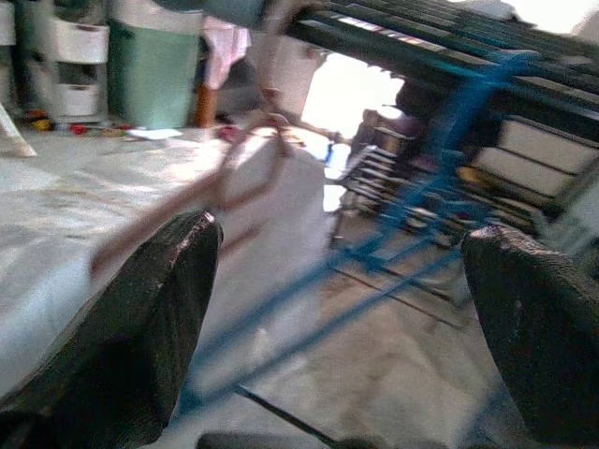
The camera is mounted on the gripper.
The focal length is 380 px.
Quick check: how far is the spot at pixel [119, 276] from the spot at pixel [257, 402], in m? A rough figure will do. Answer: Around 0.92 meters
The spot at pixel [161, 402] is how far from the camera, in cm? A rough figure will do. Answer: Around 7 centimeters
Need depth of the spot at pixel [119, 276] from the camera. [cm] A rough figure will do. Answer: Around 7 centimeters
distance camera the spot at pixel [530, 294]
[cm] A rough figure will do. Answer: Around 7 centimeters
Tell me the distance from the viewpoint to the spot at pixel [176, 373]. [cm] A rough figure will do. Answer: Around 8 centimeters
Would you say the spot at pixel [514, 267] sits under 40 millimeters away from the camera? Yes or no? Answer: No
